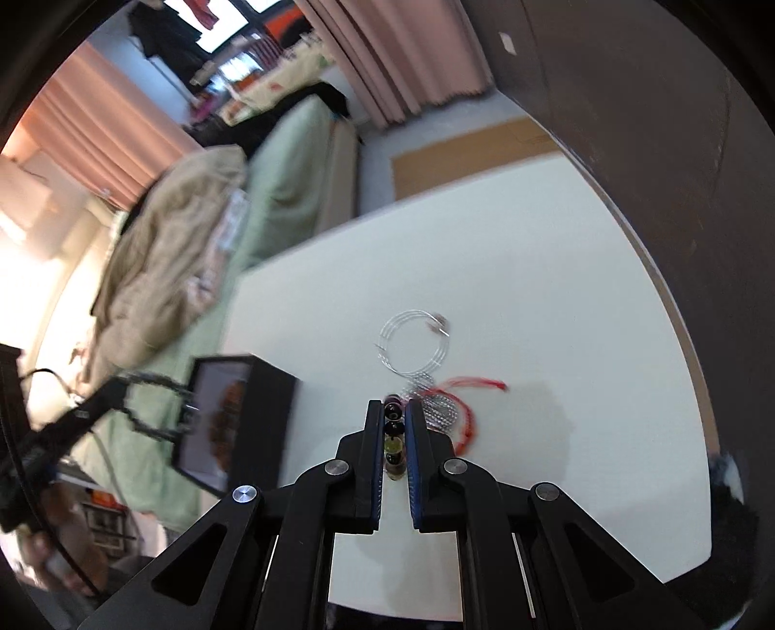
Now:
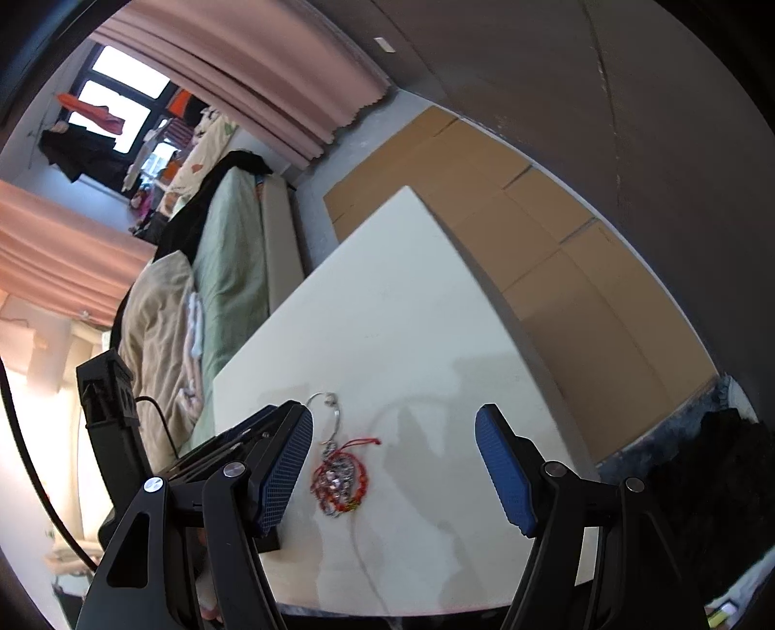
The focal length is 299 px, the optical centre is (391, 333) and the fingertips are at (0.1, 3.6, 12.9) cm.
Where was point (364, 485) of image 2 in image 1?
[469, 439]
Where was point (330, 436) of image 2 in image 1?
[427, 367]
